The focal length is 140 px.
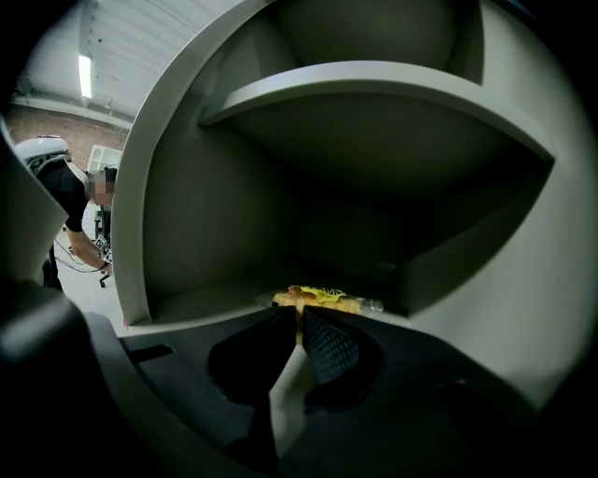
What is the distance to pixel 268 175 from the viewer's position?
22.3cm

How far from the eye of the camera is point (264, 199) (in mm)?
233

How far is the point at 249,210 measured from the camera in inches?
8.04

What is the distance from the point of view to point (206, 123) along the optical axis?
4.01 inches

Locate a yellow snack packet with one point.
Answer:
[322,299]

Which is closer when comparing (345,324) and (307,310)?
(345,324)

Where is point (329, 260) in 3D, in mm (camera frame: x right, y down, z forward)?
(89, 66, 402)

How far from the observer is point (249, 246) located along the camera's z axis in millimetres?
227

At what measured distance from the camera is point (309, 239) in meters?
0.425

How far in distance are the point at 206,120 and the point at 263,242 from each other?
206mm

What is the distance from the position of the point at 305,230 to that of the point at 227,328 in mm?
380

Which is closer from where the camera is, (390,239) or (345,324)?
(345,324)

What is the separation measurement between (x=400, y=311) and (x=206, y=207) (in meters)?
0.342

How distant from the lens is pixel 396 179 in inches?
6.60

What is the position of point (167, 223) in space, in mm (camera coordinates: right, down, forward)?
(-127, -13, 107)

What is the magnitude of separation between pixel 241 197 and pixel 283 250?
0.196 m

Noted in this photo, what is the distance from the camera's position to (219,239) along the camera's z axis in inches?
6.53

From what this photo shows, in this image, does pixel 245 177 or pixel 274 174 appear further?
pixel 274 174
